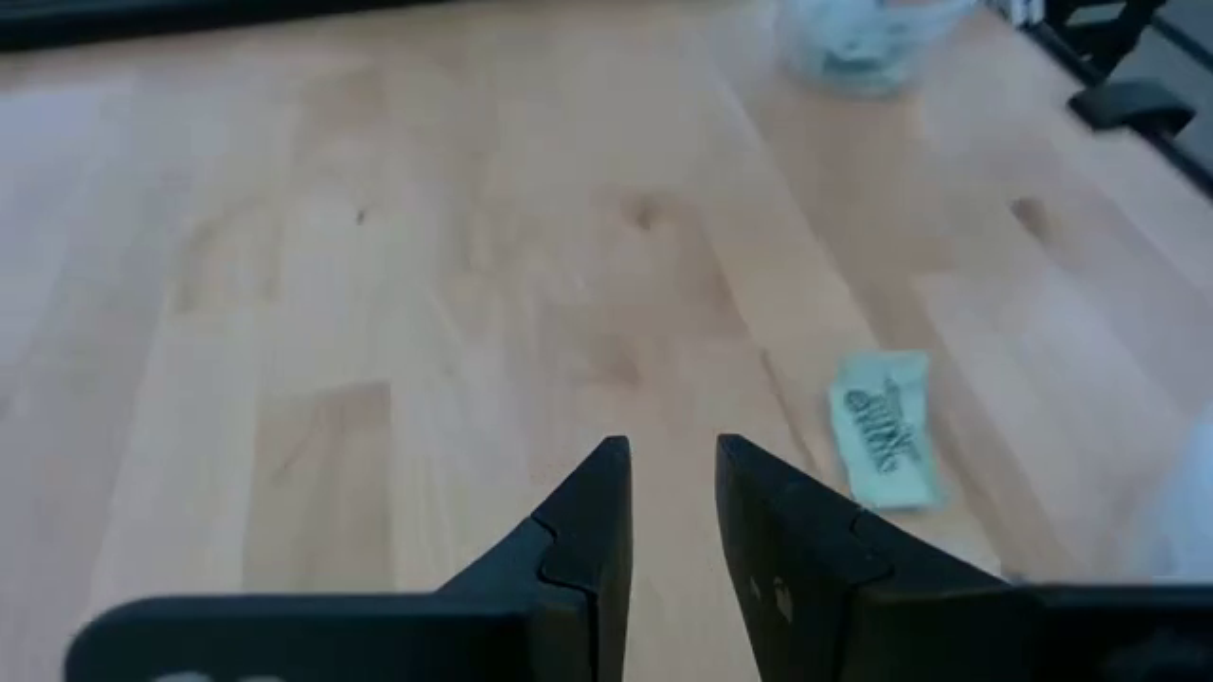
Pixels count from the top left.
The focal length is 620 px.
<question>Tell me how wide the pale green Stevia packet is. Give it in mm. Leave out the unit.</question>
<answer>31</answer>
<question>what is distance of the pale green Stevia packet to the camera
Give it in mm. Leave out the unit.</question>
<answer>218</answer>
